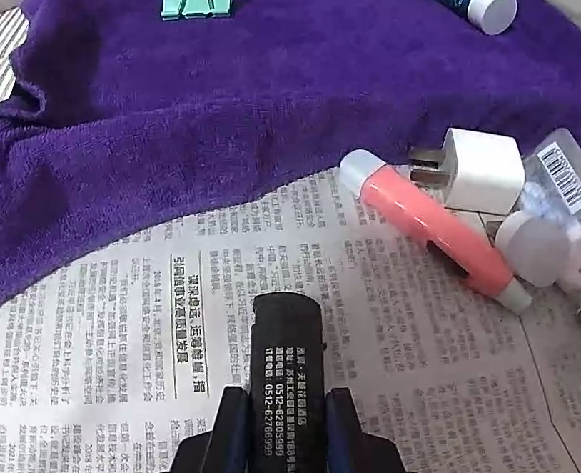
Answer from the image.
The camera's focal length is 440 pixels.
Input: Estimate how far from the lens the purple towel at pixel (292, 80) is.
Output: 0.205 m, roughly.
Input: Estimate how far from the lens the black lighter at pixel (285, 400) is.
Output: 0.111 m, roughly.
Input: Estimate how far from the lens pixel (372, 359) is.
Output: 0.133 m, roughly.
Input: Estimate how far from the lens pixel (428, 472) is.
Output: 0.110 m, roughly.
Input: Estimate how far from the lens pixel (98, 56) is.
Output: 0.214 m, roughly.
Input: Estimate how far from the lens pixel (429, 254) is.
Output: 0.158 m, roughly.
